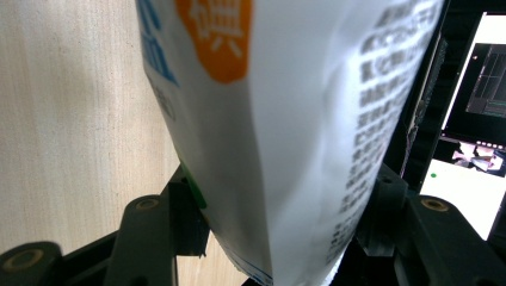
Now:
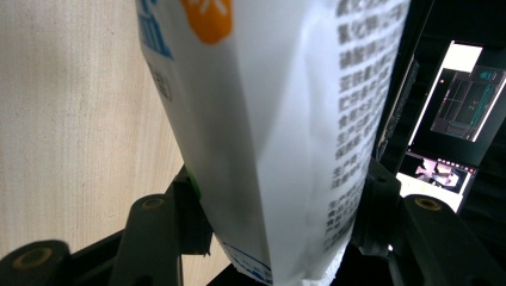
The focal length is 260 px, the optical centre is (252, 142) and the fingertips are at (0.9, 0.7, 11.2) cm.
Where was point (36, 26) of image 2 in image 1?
[63, 48]
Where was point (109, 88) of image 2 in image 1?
[133, 100]
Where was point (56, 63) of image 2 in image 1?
[83, 81]
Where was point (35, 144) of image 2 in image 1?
[71, 159]
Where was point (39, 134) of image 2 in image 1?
[74, 149]
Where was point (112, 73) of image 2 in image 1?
[135, 84]
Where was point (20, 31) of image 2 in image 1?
[50, 54]
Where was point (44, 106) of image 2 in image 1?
[76, 123]
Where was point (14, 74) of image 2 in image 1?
[48, 95]
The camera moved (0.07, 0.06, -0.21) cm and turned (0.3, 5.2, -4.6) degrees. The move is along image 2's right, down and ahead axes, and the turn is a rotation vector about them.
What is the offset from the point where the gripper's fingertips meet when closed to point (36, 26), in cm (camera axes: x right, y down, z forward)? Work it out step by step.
In image 1: (63, 48)
Lens distortion: small
Corrected for the turn = (63, 48) rotated by (-0.3, -5.2, 4.6) degrees = (34, 26)
Shift in x = 34 - 36 = -2 px, too small to triangulate
Depth by eye ~ 13.2 cm
Right of the camera = (x - centre x) * depth / focal length = (36 - 252) * 13.2 / 260 = -11.0 cm
Down from the camera = (y - centre y) * depth / focal length = (26 - 142) * 13.2 / 260 = -5.9 cm
Offset = (right, down, depth) - fingertips = (-11.0, -5.9, 13.2) - (0.9, 0.7, 11.2) = (-11.9, -6.6, 2.0) cm
Would closing now pinch that exact spot? no
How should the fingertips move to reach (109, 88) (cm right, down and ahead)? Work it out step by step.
In image 1: (133, 100)
Lens distortion: small
Corrected for the turn = (133, 100) rotated by (-0.3, -5.2, 4.6) degrees = (107, 89)
Shift in x = 107 - 109 = -2 px, too small to triangulate
Depth by eye ~ 17.4 cm
Right of the camera = (x - centre x) * depth / focal length = (109 - 252) * 17.4 / 260 = -9.6 cm
Down from the camera = (y - centre y) * depth / focal length = (88 - 142) * 17.4 / 260 = -3.6 cm
Offset = (right, down, depth) - fingertips = (-9.6, -3.6, 17.4) - (0.9, 0.7, 11.2) = (-10.5, -4.3, 6.2) cm
Would closing now pinch that exact spot? no
